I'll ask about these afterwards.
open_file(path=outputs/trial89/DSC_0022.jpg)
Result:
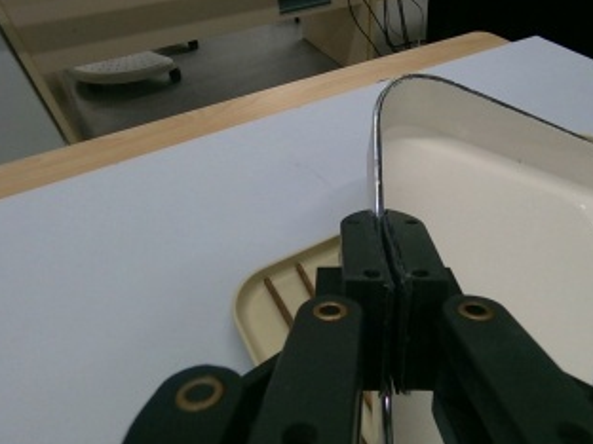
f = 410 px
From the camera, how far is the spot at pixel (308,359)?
6.1 centimetres
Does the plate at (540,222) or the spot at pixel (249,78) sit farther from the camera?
The spot at pixel (249,78)
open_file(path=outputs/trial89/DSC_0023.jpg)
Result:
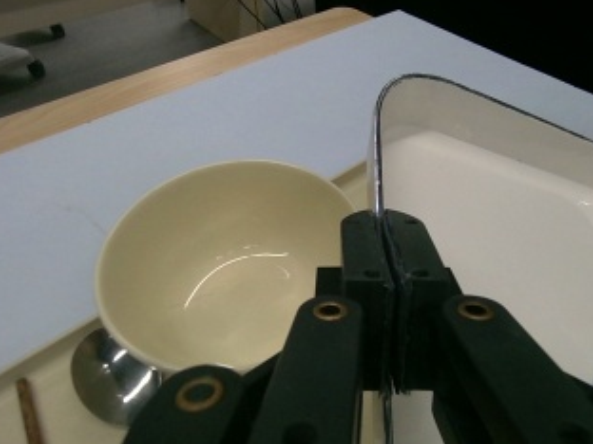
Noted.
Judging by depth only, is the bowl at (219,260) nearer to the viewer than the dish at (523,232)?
No
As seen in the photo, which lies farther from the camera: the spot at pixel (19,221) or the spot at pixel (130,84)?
The spot at pixel (130,84)
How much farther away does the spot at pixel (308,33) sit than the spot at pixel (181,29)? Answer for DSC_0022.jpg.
65.0 centimetres
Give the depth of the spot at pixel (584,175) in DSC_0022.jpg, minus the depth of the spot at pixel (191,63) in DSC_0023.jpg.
-29.0 centimetres
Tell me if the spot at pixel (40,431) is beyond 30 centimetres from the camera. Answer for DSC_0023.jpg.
No
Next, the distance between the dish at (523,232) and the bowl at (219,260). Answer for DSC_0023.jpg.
17.5 centimetres
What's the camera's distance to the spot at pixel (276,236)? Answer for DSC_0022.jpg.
33.5 centimetres
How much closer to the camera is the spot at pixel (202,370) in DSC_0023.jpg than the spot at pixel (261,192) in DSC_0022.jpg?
31.1 centimetres
